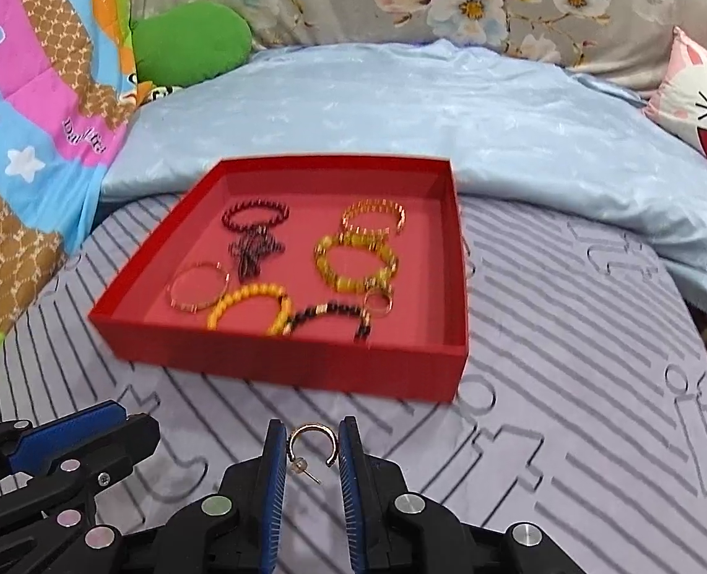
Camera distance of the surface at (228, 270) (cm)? 31.5
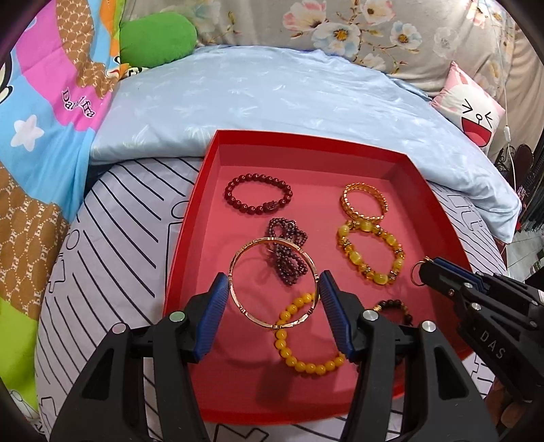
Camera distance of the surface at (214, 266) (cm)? 16.2
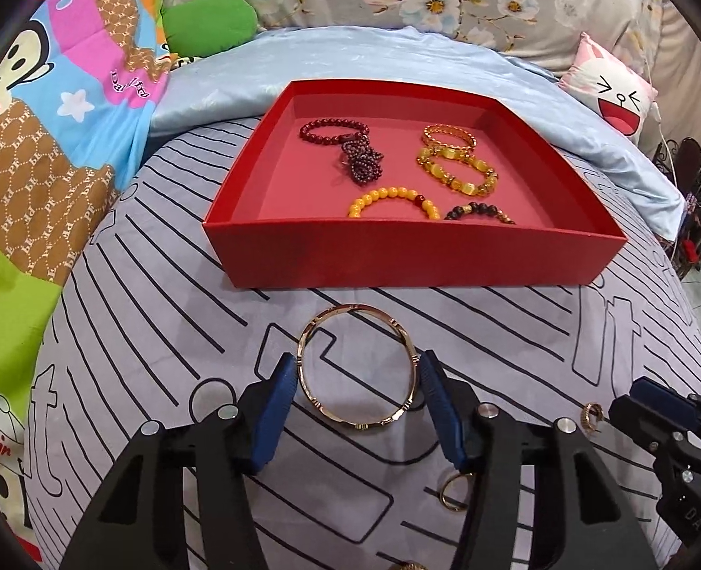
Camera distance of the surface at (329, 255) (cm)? 12.5
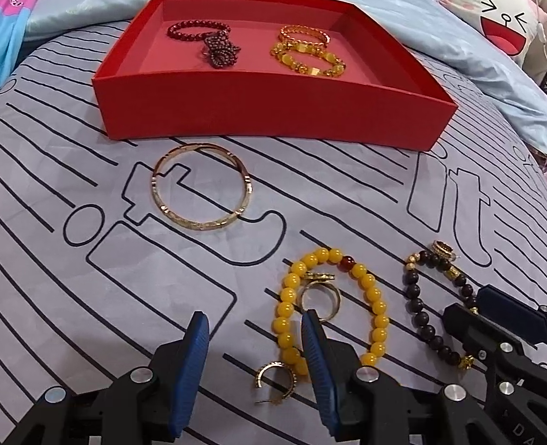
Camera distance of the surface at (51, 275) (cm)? 12.0
